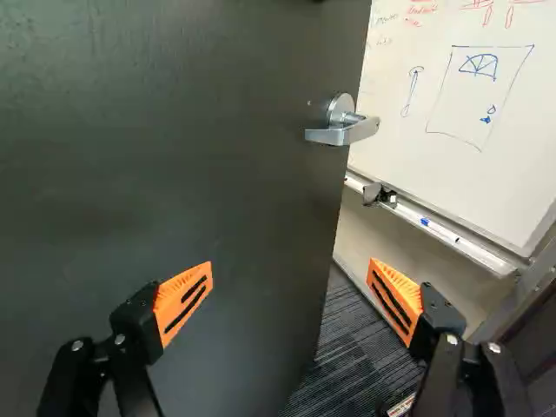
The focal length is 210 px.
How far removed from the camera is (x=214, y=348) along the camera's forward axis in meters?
0.33

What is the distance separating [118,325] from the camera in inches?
4.04

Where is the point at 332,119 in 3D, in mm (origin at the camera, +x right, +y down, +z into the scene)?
(77, -163, 341)

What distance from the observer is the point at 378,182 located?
0.82 m

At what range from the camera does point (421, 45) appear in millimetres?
611

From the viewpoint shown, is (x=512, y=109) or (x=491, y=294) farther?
(x=491, y=294)

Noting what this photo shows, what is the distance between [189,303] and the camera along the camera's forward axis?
0.15m

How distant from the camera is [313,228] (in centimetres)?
44.8

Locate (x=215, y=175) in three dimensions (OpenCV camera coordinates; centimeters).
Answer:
(-7.6, -4.5, 22.1)

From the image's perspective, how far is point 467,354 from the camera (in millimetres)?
100

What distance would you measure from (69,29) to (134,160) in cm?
8.1

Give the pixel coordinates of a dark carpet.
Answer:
(347, 365)

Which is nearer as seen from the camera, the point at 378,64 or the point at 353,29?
the point at 353,29

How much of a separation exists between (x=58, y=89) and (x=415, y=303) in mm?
250

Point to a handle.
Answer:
[343,126]

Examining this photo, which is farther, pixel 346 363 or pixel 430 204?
pixel 346 363

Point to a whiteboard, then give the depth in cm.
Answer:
(469,104), 53.9 cm

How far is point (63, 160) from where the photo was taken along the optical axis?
0.13 m

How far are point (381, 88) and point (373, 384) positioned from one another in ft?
3.96

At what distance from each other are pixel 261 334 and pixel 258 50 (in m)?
0.47
